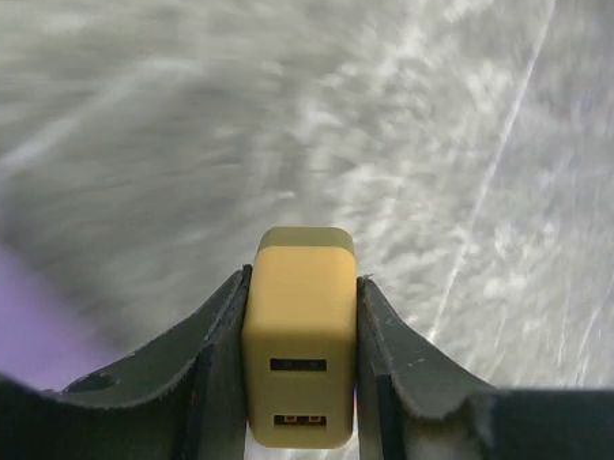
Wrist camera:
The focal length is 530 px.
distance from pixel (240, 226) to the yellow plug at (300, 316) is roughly 12.8cm
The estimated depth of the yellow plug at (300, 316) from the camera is 11.5cm.
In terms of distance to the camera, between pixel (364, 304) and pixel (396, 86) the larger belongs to pixel (396, 86).
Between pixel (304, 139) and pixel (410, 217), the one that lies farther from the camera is pixel (410, 217).
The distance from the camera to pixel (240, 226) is 23.8cm.
